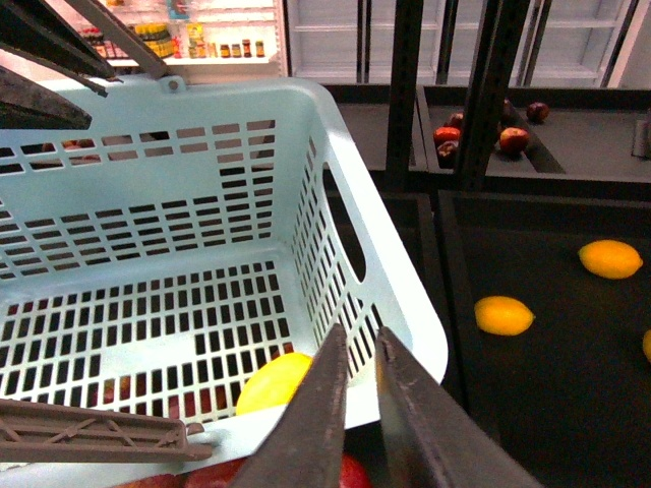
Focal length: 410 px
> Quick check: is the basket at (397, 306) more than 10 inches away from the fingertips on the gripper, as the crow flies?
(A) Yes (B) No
B
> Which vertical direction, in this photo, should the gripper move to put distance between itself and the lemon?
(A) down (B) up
B
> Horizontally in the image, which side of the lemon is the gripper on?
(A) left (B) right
B
